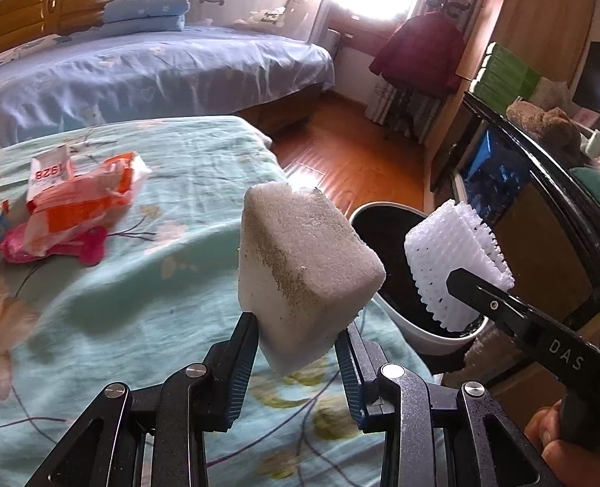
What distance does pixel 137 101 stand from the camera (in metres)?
0.47

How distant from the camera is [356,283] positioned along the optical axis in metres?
0.07

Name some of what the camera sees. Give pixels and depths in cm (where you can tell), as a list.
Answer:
- dark cabinet (546,205)
- bed (139,74): 44.7 cm
- floral tablecloth (126,313): 14.8 cm
- bin (424,336): 21.8 cm
- white foam block (302,277): 6.9 cm

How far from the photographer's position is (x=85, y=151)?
24.5 cm

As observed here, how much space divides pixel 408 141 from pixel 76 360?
2.43 metres

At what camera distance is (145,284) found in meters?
0.16

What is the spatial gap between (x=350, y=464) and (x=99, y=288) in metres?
0.19

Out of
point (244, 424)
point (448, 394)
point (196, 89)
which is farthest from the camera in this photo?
point (196, 89)

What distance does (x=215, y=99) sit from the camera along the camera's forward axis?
717 mm

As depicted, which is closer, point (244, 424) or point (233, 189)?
point (244, 424)

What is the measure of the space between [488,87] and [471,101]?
0.622 feet

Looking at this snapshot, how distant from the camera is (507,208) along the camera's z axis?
48.7 centimetres

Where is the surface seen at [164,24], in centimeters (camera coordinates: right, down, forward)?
(-77.9, -129.4, 111.4)

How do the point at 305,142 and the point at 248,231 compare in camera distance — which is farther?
the point at 305,142

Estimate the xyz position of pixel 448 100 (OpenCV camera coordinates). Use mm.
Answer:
(1047, -1002, 1573)

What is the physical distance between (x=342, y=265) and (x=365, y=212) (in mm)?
271

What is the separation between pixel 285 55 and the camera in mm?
1019

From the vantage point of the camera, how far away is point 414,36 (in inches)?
58.98
